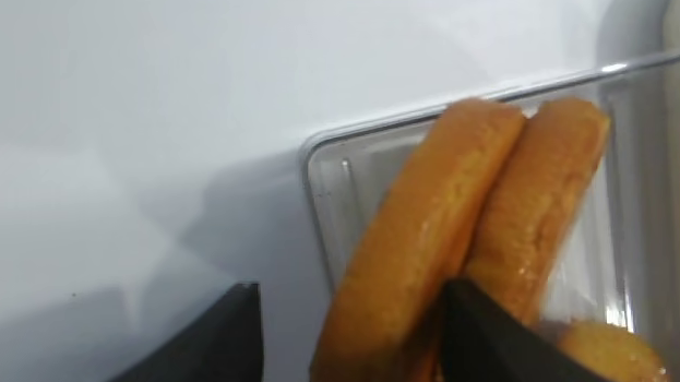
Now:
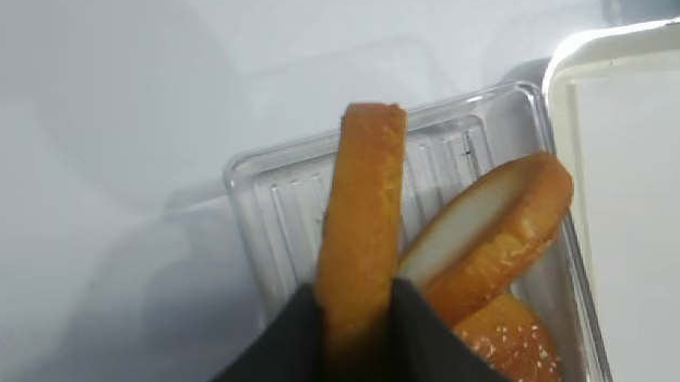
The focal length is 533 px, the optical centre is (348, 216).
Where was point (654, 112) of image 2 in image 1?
out of view
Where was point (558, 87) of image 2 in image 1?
out of view
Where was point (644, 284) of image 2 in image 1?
out of view
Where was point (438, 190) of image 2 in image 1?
hidden
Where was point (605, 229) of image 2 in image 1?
out of view
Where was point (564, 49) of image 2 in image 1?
out of view
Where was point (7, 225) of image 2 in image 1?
out of view
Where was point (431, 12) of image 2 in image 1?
out of view
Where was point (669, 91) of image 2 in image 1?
out of view
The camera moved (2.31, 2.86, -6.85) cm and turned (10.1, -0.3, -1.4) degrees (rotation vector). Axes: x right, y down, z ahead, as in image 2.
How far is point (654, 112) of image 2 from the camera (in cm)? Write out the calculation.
Match in image 1: out of view, so can't triangulate
Depth ≈ 28.1 cm
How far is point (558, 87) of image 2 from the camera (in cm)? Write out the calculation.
Match in image 1: out of view, so can't triangulate
Depth ≈ 27.3 cm
